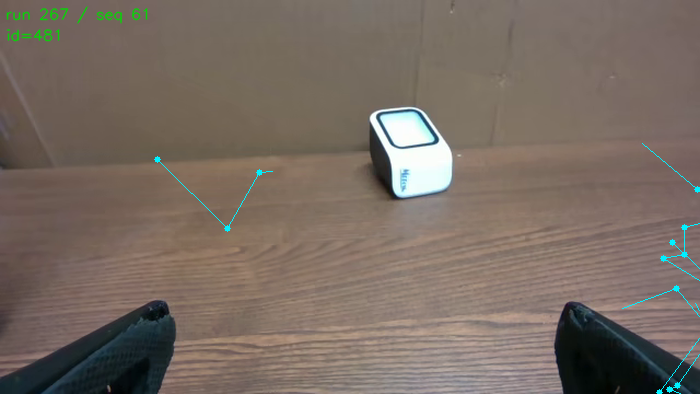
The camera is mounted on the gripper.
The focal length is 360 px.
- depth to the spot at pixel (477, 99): 60.4cm.
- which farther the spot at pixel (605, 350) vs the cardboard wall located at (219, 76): The cardboard wall located at (219, 76).
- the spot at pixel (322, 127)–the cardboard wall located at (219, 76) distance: 18.2cm.
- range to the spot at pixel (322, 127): 61.2cm.
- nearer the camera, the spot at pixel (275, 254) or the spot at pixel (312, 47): The spot at pixel (275, 254).
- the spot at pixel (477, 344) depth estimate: 28.5cm.
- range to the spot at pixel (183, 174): 56.2cm.
